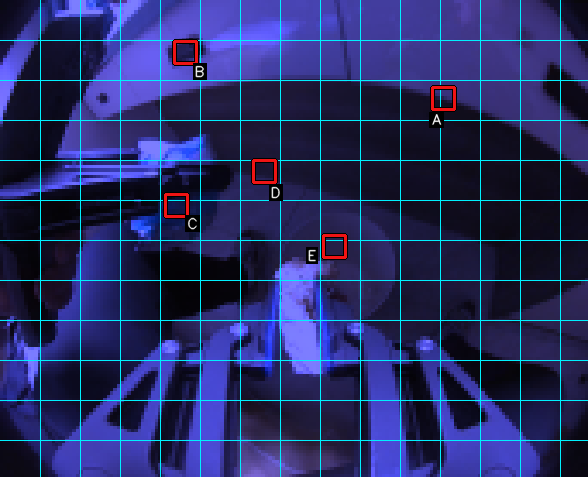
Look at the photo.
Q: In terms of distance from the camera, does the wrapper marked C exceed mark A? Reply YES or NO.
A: NO.
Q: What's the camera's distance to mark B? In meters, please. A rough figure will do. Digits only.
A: 0.21
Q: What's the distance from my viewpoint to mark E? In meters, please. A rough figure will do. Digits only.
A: 0.61
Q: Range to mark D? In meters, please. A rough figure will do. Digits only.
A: 0.91
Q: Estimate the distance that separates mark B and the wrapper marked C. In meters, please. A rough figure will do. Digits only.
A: 0.26
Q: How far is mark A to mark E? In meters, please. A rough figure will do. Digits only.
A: 0.49
